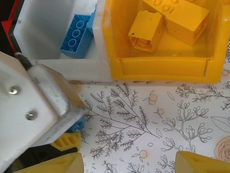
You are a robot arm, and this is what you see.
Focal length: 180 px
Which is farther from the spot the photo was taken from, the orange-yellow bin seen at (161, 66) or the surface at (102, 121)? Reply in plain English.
Out of the orange-yellow bin seen at (161, 66) and the surface at (102, 121), the one further from the camera is the surface at (102, 121).
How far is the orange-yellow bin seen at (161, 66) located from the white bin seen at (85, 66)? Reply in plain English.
In the real scene, the orange-yellow bin seen at (161, 66) and the white bin seen at (85, 66) are separated by 9.3cm, point to point.
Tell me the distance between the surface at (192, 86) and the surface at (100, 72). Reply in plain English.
The direct distance between the surface at (192, 86) and the surface at (100, 72) works out to 11.4cm.
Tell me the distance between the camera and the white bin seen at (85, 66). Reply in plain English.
Looking through the camera, the white bin seen at (85, 66) is about 22.1cm away.
